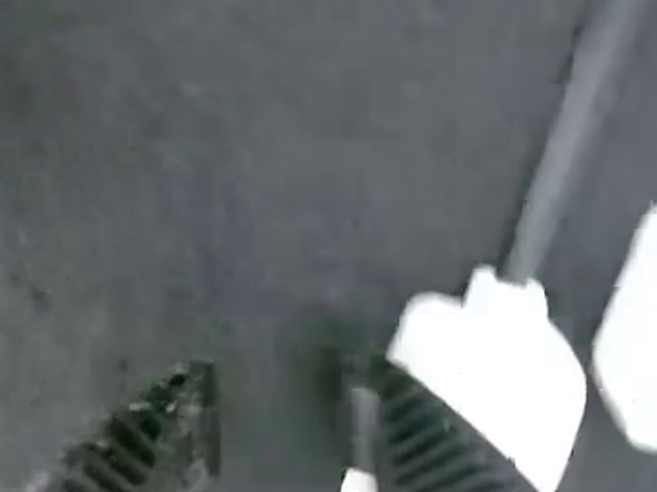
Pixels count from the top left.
Find the depth of the white plug at (492, 369). Round it.
Answer: About 14 cm
Roughly how far is pixel (616, 77) from the white plug at (492, 369) in the actual scene? Round it.
Answer: About 5 cm
What's the distance from my viewpoint to pixel (336, 53)? Round it.
Answer: About 12 cm
Camera distance of pixel (389, 236)? Round it.
Answer: About 14 cm
